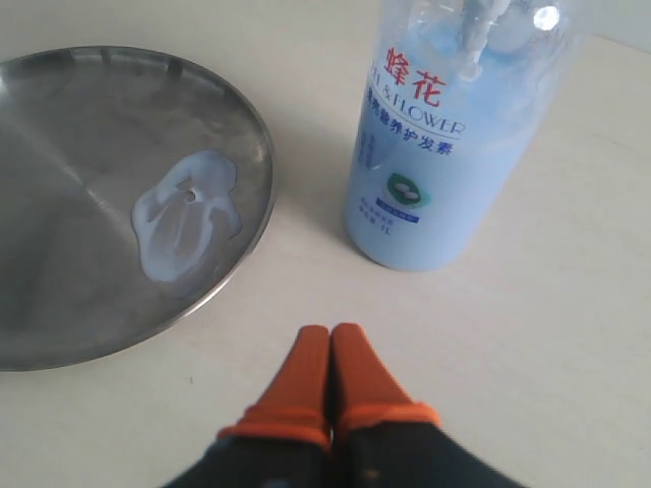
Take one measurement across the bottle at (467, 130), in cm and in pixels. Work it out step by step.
True span ≈ 8.3 cm
Edge pixels: (361, 109), (527, 143)
Span in pixels = √((527 - 361)² + (143 - 109)²) = 169 px
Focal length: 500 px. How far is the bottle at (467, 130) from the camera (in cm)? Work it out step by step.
Depth = focal length × true span / span in pixels = 500 × 8.3 / 169 = 24.6 cm
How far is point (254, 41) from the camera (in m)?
0.459
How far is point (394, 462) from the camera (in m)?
0.066
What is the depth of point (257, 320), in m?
0.303
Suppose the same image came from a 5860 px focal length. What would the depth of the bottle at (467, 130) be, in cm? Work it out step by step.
Depth = focal length × true span / span in pixels = 5860 × 8.3 / 169 = 287.8 cm
